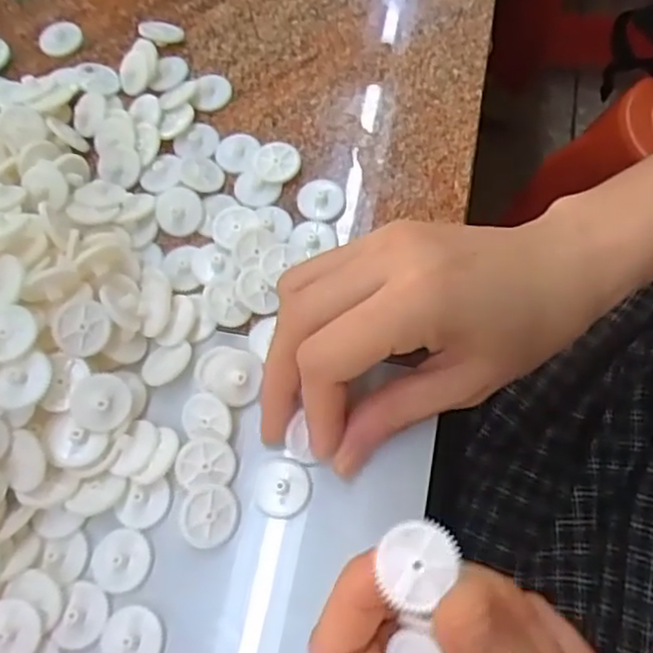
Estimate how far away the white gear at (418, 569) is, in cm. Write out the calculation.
Opposite edges: (418, 519), (418, 617)
Real span ≈ 2.5 cm
Apparent span = 617 - 519 = 98 px
Focal length ≈ 660 px
Distance from the camera = focal length × real span / apparent span = 660 × 2.5 / 98 = 16.8 cm
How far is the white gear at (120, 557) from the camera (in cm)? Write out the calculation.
Opposite edges: (122, 527), (121, 593)
Real span ≈ 2.4 cm
Apparent span = √((122 - 121)² + (593 - 527)²) = 66 px
Distance from the camera = focal length × real span / apparent span = 660 × 2.4 / 66 = 24.0 cm
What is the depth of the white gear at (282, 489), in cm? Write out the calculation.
Opposite edges: (283, 459), (283, 519)
Real span ≈ 2.3 cm
Apparent span = 519 - 459 = 60 px
Distance from the camera = focal length × real span / apparent span = 660 × 2.3 / 60 = 25.3 cm
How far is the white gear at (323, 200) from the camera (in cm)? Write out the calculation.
Opposite edges: (296, 200), (344, 200)
Real span ≈ 2.2 cm
Apparent span = 344 - 296 = 48 px
Distance from the camera = focal length × real span / apparent span = 660 × 2.2 / 48 = 30.3 cm
